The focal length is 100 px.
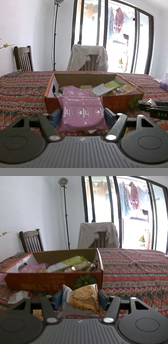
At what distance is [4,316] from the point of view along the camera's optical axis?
41 millimetres

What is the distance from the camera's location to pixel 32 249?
103.5 cm

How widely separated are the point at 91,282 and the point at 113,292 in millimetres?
73

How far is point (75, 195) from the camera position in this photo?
1737mm

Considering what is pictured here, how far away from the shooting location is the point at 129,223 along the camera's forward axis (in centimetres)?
314.7

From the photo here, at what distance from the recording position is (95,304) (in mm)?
105

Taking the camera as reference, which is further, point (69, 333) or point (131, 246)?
point (131, 246)

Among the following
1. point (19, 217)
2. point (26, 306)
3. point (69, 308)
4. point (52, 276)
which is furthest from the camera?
point (19, 217)

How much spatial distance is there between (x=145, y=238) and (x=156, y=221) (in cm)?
171.9

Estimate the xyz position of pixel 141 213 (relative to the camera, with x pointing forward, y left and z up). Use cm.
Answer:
(291.1, -221.6, 183.2)

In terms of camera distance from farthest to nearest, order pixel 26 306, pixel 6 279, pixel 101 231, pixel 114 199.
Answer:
1. pixel 114 199
2. pixel 101 231
3. pixel 6 279
4. pixel 26 306

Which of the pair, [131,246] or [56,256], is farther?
[131,246]

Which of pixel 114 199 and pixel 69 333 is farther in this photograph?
pixel 114 199

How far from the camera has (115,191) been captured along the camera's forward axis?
5.479ft

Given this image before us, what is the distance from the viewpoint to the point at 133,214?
3.055 m

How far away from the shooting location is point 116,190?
1656 millimetres

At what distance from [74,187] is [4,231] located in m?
1.744

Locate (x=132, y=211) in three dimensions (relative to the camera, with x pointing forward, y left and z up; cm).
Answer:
(283.9, -174.8, 179.9)

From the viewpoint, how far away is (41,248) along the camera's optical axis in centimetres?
125.3

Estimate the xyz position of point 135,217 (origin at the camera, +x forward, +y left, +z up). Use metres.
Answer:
(3.092, -2.003, 1.684)

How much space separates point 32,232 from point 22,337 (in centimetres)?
127.4

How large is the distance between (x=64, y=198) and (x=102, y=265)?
187.1 cm

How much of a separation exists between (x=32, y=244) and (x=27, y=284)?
0.977 metres
